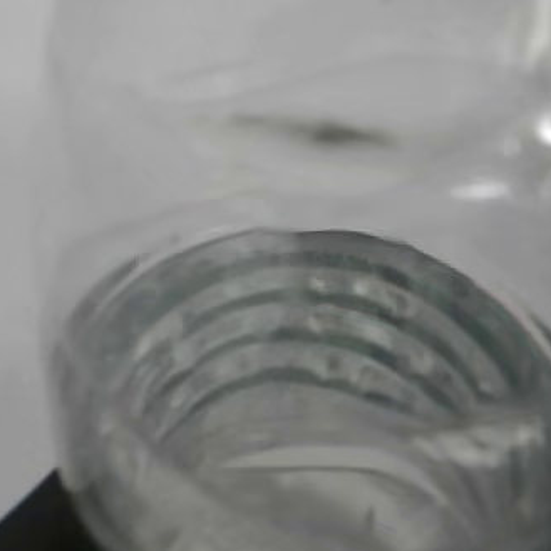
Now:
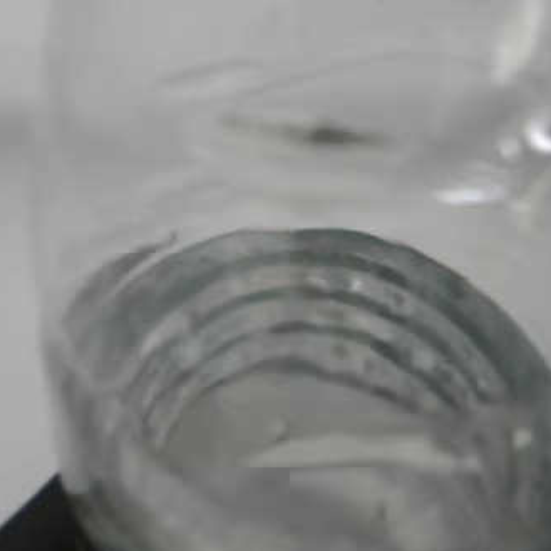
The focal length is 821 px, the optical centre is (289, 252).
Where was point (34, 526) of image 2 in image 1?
on the gripper
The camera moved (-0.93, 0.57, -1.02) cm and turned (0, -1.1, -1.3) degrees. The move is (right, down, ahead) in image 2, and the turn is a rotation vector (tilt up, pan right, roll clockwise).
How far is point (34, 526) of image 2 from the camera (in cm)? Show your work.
Match in image 1: it moves with the camera, so can't triangulate
Depth ~ 9.1 cm
